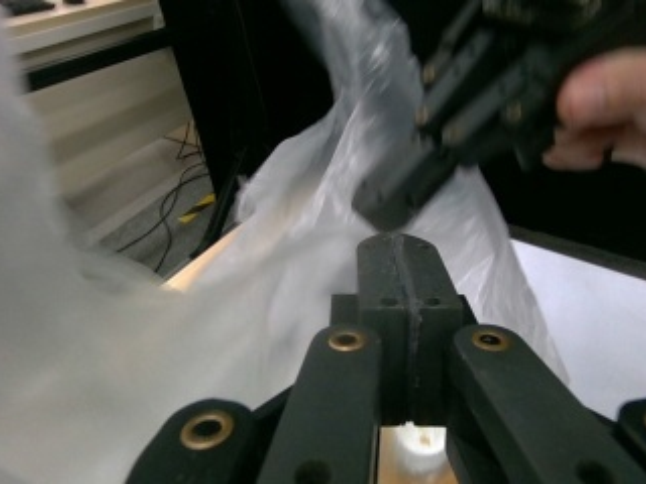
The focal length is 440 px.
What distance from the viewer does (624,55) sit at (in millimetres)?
152

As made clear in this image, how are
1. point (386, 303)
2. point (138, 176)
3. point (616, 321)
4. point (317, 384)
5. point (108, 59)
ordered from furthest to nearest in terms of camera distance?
point (138, 176) > point (108, 59) > point (616, 321) > point (386, 303) > point (317, 384)

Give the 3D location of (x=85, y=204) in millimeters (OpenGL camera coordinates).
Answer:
(-871, 138, -1668)

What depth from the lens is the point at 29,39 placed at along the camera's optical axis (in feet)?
3.737

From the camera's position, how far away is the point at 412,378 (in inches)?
3.12

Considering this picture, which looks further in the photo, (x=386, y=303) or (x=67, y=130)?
(x=67, y=130)

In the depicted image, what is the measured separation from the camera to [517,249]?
21.83 inches

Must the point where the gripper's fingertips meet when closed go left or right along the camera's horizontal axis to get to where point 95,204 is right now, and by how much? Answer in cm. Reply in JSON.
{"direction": "left", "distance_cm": 86.0}

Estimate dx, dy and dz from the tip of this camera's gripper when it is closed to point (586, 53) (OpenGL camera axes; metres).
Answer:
(0.077, 0.075, -0.038)

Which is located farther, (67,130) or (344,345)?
(67,130)

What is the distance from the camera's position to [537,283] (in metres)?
0.509

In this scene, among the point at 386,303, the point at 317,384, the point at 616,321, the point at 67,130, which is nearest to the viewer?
the point at 317,384

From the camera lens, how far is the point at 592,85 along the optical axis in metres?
0.149

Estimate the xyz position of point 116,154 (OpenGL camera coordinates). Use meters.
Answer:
(-0.692, 0.295, -1.515)

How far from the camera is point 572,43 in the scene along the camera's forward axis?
0.150 m

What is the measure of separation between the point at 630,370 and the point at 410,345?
456 millimetres

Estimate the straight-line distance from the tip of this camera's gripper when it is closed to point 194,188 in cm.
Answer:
184.1

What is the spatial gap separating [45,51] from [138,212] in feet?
2.224

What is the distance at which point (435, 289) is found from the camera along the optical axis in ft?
0.283

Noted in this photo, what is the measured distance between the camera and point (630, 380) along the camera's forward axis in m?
0.405

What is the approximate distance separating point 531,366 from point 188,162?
207.3 cm

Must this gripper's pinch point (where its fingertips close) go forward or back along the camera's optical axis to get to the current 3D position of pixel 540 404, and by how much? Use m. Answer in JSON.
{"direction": "back", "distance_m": 0.058}

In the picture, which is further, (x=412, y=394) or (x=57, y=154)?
(x=57, y=154)

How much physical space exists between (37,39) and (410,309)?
55.30 inches

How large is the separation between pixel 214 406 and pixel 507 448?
0.125 feet

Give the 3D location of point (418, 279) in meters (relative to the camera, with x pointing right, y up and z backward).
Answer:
(0.020, -0.008, -0.090)

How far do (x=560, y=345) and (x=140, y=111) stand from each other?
1.506 meters
